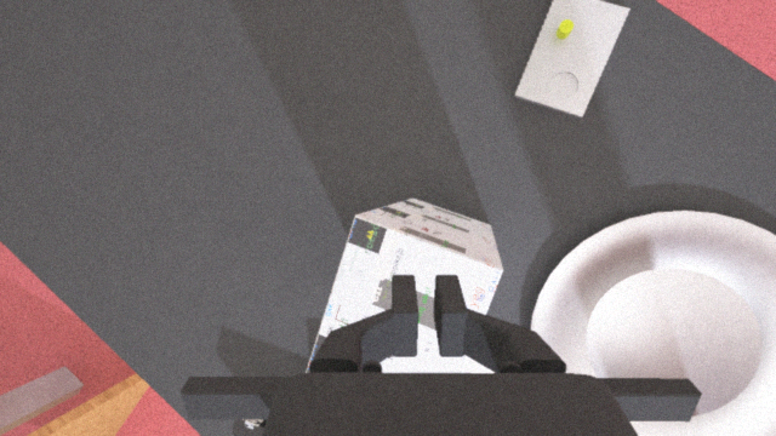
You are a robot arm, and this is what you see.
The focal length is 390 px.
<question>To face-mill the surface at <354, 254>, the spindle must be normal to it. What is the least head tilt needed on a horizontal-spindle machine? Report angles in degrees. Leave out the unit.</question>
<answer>90</answer>
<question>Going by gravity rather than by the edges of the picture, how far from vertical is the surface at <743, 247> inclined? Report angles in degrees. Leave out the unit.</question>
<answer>82</answer>
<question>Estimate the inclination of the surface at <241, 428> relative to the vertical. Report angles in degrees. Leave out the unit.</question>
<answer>90</answer>
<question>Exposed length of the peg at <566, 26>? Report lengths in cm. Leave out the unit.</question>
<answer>1.5</answer>
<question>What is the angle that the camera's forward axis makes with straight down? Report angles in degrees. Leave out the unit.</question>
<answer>14</answer>
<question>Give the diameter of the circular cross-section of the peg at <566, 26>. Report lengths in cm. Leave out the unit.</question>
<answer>1.1</answer>
